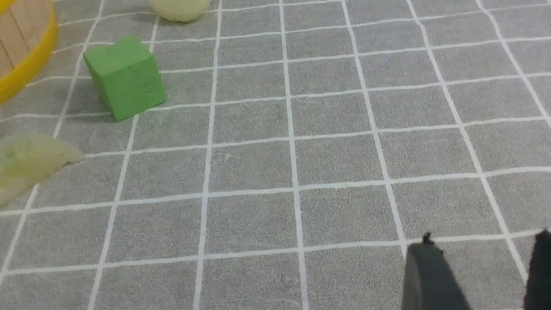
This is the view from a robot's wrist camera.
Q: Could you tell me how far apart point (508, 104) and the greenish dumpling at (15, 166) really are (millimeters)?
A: 287 millimeters.
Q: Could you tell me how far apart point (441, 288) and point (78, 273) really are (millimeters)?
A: 221 millimeters.
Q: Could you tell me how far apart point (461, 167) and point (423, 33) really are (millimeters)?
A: 136 millimeters.
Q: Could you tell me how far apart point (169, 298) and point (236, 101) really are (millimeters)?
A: 147 millimeters.
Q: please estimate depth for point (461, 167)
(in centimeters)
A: 30.2 centimeters.
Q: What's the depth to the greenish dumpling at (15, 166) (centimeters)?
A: 30.5 centimeters.
